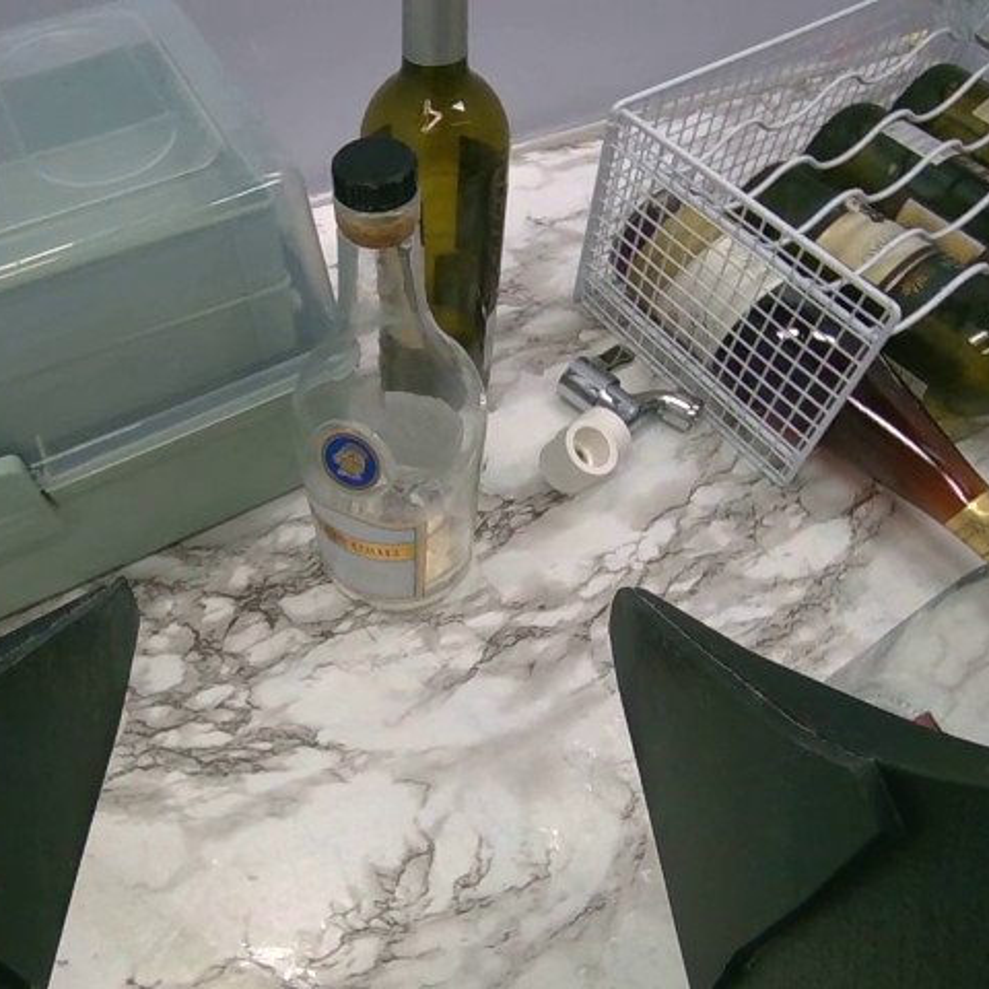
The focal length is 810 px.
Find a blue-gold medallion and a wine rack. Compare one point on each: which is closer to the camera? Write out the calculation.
Blue-gold medallion: at (349, 458), depth ≈ 33.7 cm
Wine rack: at (674, 163), depth ≈ 44.6 cm
Comparison: 33.7 < 44.6
Closer: blue-gold medallion
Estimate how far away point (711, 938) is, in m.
0.102
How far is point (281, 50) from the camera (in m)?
0.565
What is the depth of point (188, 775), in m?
0.406
